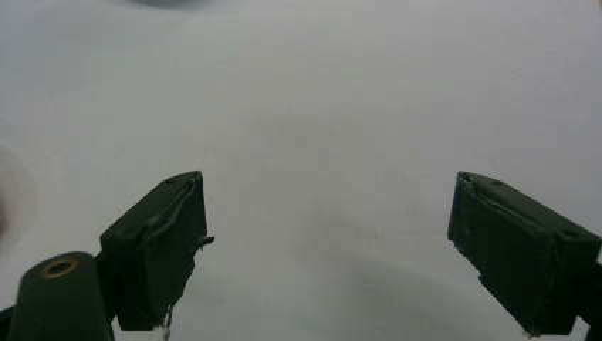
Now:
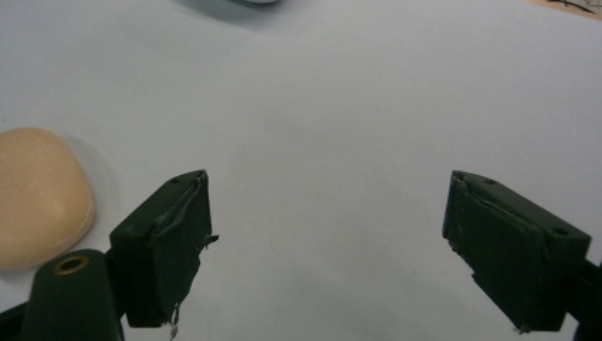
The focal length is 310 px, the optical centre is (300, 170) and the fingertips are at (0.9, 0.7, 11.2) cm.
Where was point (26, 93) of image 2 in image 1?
out of view
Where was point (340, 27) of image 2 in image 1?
out of view
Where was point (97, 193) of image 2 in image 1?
[9, 197]
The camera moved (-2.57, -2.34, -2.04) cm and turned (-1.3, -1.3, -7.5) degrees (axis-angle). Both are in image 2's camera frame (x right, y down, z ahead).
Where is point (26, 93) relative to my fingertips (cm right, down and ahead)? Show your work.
In image 1: out of view, so can't triangulate
Estimated depth ≈ 23.1 cm
Right of the camera ≈ -20.7 cm
Down from the camera ≈ -5.8 cm
Offset = (right, down, depth) - fingertips = (-20.7, -5.8, 23.1) - (0.9, 0.7, 11.2) = (-21.6, -6.5, 11.9) cm
Between the fingers? no
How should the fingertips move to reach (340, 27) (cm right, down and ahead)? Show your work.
In image 1: out of view, so can't triangulate
Estimated depth ≈ 28.8 cm
Right of the camera = (x - centre x) × depth / focal length = (340 - 300) × 28.8 / 310 = 3.7 cm
Down from the camera = (y - centre y) × depth / focal length = (27 - 170) × 28.8 / 310 = -13.3 cm
Offset = (right, down, depth) - fingertips = (3.7, -13.3, 28.8) - (0.9, 0.7, 11.2) = (2.8, -14.0, 17.6) cm
Between the fingers? no
